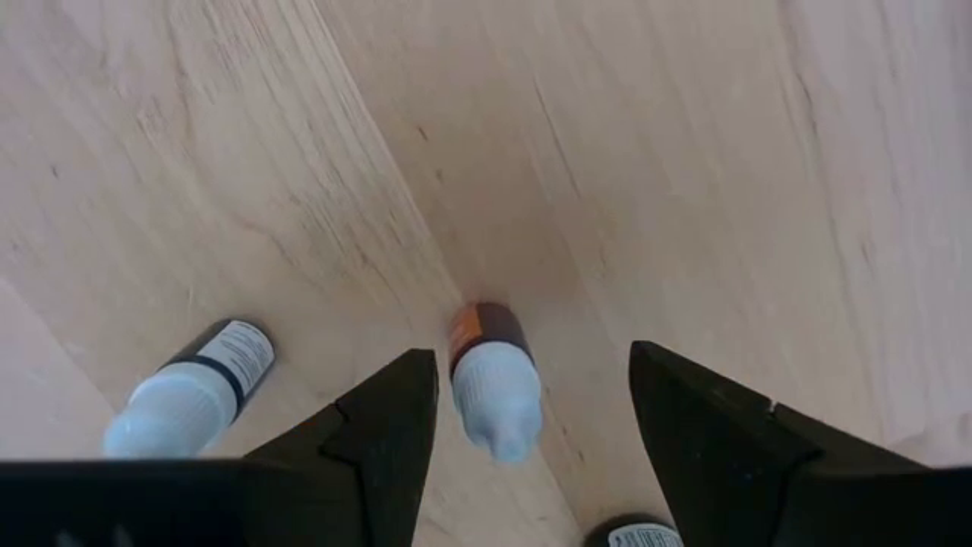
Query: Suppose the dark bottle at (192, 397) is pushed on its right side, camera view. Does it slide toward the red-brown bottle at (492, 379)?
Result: No
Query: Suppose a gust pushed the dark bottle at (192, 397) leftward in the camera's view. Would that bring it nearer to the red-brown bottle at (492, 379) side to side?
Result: No
